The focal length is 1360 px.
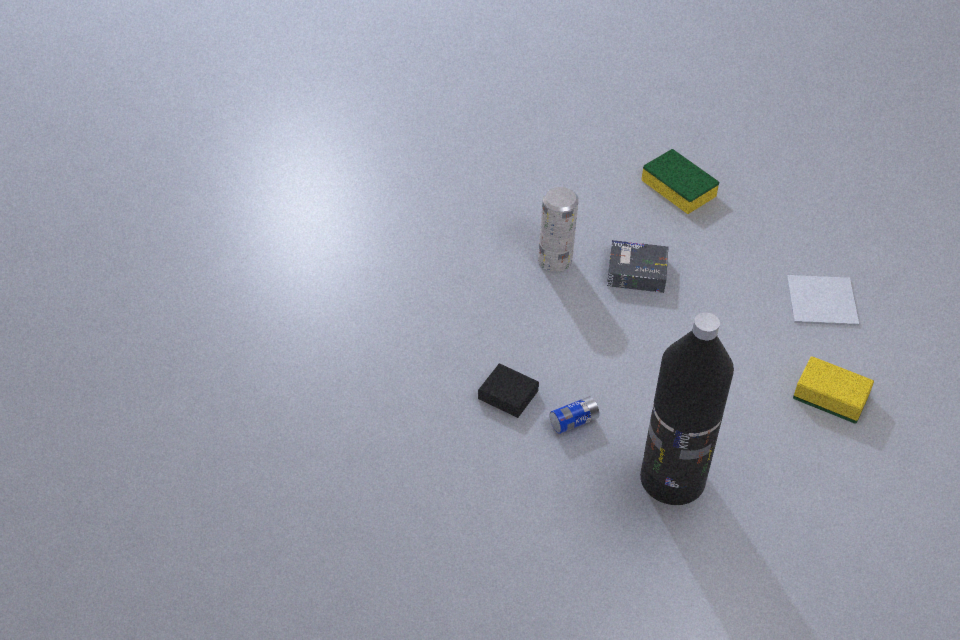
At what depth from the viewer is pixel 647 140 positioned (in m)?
2.30

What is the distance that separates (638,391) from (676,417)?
0.26 meters

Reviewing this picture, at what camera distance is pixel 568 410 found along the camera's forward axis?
1.86 meters

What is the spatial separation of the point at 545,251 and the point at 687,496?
1.523 feet

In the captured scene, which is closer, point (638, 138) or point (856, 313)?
point (856, 313)

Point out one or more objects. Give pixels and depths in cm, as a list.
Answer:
- box (508, 390): 189.3 cm
- can (558, 229): 201.1 cm

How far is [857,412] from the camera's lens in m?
1.88

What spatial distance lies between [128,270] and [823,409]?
1047 millimetres

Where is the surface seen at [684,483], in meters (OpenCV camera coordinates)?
(0.265, 0.212, 1.760)

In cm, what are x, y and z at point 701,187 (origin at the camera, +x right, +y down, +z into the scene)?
(35.4, -21.2, 217.3)

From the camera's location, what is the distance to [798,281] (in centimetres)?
207.6

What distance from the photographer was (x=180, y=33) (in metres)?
2.47

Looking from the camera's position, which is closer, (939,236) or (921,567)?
(921,567)

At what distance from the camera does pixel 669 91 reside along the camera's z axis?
239.1cm

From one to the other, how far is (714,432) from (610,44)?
3.322ft

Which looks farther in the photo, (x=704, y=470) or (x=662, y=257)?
(x=662, y=257)

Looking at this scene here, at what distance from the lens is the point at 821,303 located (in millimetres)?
2045

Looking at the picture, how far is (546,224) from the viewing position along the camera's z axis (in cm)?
201.5
